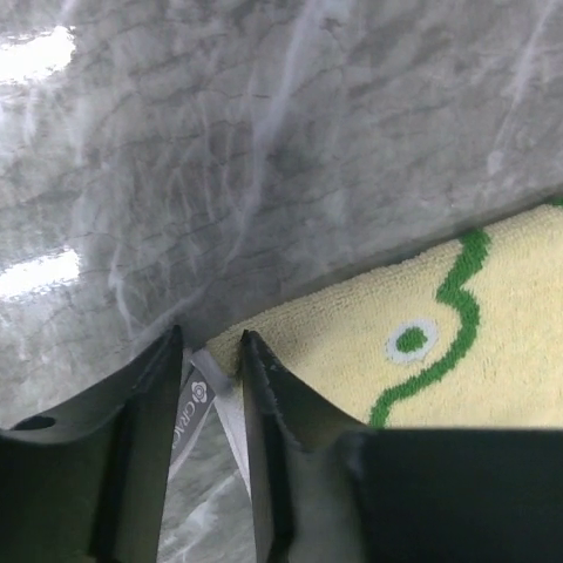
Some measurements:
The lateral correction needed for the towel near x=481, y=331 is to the right.
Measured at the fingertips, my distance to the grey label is 26 millimetres.
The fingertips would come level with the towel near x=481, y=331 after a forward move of 11 millimetres.
